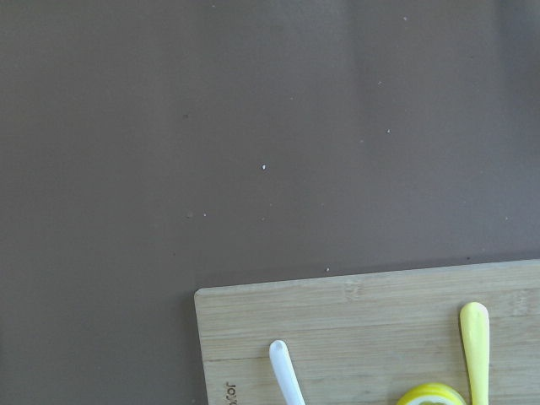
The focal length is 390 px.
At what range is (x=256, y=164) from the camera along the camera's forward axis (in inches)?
14.04

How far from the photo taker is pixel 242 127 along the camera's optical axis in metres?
0.356

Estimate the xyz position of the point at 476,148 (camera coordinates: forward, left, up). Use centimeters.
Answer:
(32.9, -17.3, 4.4)

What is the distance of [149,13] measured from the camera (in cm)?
36.2

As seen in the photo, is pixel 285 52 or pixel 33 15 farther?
pixel 33 15

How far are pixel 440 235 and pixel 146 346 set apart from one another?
11.59 inches

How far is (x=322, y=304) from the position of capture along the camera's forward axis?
33.9 cm

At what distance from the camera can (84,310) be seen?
1.279ft

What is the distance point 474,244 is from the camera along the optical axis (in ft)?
1.096

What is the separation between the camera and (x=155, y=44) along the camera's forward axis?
363 millimetres

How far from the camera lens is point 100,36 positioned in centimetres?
37.0

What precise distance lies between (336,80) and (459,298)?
0.212 meters

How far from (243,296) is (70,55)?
11.17 inches

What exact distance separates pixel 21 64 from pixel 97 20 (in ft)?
0.296

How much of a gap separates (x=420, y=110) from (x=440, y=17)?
79 millimetres

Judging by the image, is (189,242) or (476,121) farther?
(189,242)

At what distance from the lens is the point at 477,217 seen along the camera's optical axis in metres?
0.332

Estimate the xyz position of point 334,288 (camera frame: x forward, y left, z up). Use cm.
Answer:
(33.7, -5.5, -7.5)

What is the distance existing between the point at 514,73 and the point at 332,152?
161 mm

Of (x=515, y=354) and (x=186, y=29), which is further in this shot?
(x=186, y=29)

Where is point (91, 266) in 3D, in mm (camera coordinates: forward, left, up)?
(386, 178, -64)
